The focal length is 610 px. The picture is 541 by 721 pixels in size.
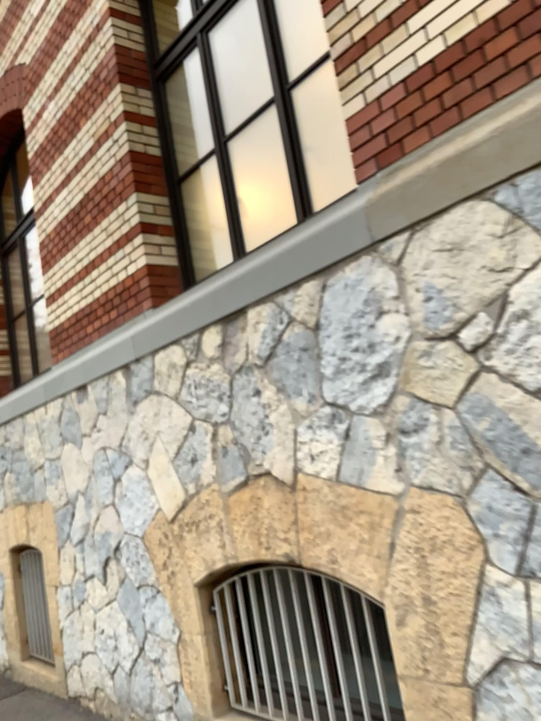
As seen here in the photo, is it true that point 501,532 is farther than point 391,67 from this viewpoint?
No

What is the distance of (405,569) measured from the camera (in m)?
2.21

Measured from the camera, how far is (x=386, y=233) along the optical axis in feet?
7.41

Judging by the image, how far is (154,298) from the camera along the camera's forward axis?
12.7ft

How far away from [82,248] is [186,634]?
2804mm

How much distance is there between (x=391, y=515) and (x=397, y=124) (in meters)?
1.49

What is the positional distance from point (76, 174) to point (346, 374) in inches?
125

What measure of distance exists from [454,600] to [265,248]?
5.62 feet

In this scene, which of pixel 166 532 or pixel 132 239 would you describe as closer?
pixel 166 532

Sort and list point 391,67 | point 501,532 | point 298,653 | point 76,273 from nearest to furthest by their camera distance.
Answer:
point 501,532
point 391,67
point 298,653
point 76,273

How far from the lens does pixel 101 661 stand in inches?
165

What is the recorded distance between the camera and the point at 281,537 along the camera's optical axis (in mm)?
2734

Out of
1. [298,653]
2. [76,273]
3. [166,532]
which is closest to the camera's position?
[298,653]

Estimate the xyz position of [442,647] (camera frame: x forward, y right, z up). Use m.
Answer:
(2.10, 0.60, -1.02)

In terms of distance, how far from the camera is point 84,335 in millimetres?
4594

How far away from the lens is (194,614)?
10.8ft

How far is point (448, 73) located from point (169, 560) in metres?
2.79

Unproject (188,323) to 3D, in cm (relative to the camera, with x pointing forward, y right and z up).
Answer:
(329, -44, 16)

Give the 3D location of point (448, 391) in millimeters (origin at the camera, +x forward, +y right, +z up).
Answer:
(2074, 613, -133)

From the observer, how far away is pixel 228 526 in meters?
3.05

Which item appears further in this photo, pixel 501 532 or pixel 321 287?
pixel 321 287

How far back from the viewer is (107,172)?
4.25 metres

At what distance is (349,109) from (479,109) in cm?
61
